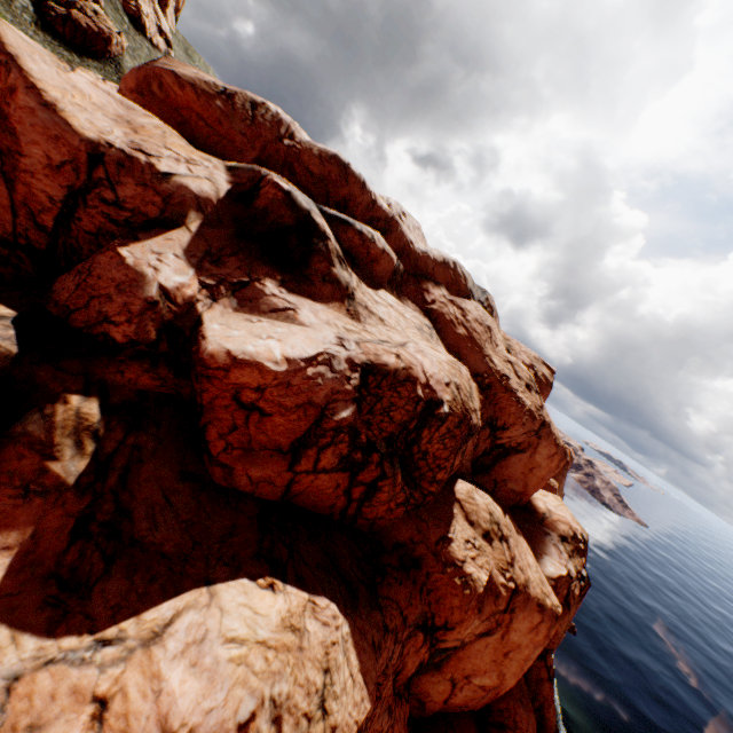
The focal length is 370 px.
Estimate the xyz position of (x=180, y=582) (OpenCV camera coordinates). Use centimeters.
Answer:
(-585, 678, 1152)

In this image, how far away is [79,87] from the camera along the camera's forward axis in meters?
17.7

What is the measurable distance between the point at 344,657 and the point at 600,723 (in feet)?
148

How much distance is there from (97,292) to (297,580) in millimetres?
13712

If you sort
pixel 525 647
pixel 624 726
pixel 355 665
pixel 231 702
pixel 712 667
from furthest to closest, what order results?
pixel 712 667 → pixel 624 726 → pixel 525 647 → pixel 355 665 → pixel 231 702

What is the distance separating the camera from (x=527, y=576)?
24.4m

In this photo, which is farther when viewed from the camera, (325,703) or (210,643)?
(325,703)

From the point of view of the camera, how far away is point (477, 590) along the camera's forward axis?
19.6 meters

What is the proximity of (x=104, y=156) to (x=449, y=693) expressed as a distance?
35.9 meters

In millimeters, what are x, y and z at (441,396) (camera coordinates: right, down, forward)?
(3972, 1607, 19406)

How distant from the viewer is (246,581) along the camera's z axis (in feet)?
41.0

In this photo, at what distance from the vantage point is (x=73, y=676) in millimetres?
8875

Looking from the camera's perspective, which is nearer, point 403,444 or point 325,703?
point 325,703

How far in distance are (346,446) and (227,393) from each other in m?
5.57

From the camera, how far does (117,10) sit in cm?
5628

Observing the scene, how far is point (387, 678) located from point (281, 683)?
30.0ft

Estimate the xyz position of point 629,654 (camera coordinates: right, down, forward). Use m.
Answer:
(38.03, 41.68, 53.03)

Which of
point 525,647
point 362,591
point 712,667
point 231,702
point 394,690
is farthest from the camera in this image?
point 712,667

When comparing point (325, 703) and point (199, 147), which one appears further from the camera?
point (199, 147)

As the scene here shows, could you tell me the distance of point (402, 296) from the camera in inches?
1147

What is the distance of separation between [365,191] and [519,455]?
26914 millimetres

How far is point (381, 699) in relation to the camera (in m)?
16.8

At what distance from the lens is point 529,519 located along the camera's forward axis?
36656 millimetres
